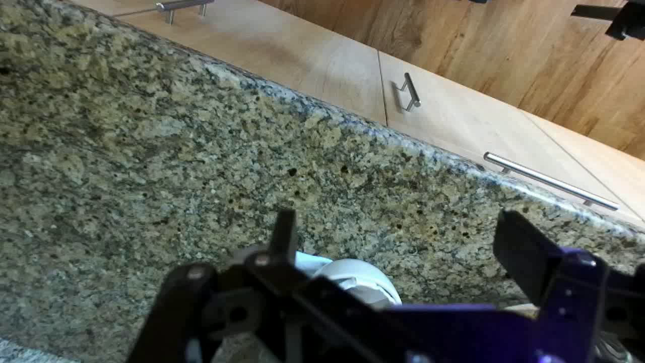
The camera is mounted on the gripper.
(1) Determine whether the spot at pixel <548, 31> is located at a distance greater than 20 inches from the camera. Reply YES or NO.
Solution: YES
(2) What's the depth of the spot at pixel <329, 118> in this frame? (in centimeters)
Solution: The spot at pixel <329, 118> sits about 40.2 centimeters away.
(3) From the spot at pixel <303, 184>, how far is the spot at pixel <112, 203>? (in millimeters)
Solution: Approximately 256 millimeters.
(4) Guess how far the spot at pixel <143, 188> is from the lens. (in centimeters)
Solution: Somewhere near 46.7 centimeters.
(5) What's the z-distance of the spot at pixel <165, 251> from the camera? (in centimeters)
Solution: I'd say 51.5 centimeters.
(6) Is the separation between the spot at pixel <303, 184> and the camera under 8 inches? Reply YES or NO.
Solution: NO
